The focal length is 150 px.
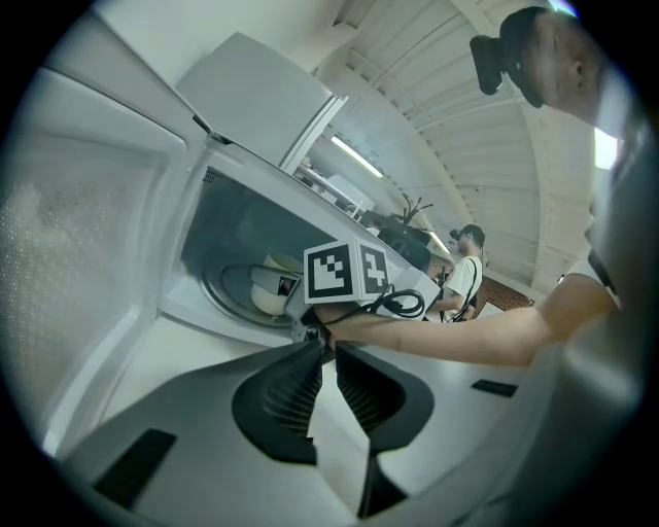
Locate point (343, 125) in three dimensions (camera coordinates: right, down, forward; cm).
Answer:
(23.7, -256.1, 235.6)

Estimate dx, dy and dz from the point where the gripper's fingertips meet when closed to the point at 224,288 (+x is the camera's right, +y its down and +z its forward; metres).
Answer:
(-0.203, -0.002, 0.142)

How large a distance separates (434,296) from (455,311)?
3.133ft

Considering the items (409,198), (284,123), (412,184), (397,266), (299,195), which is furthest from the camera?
(409,198)

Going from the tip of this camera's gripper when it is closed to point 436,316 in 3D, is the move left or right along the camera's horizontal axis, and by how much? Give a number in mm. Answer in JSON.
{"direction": "right", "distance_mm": 752}

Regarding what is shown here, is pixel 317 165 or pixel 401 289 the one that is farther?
pixel 317 165

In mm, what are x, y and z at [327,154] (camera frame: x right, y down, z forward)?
(-62, -2362, 3049)

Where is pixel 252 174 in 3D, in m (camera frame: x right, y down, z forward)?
(-0.081, -0.091, 0.139)

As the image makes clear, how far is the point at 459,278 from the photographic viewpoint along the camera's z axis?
874 millimetres

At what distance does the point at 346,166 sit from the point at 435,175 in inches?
76.74

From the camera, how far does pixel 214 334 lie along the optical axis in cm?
20.4

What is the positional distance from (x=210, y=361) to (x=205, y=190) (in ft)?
0.747

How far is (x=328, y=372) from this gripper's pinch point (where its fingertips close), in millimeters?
234

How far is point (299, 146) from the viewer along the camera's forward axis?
0.491 meters

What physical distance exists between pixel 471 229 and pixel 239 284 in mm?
1529

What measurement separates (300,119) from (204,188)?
1.748ft

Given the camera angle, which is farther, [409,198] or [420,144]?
[409,198]

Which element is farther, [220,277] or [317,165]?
[317,165]

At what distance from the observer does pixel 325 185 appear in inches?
118.64

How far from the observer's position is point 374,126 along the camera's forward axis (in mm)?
2011

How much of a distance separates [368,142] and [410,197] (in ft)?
5.803

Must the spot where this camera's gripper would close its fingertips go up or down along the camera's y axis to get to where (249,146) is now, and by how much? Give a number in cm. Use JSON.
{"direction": "up", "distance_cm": 44.8}

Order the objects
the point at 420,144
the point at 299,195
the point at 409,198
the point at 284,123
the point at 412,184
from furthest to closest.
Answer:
the point at 409,198 → the point at 412,184 → the point at 420,144 → the point at 284,123 → the point at 299,195

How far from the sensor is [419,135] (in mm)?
1669

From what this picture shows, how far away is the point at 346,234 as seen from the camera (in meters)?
0.194

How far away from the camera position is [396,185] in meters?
3.433

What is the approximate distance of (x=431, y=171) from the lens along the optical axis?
2.056m
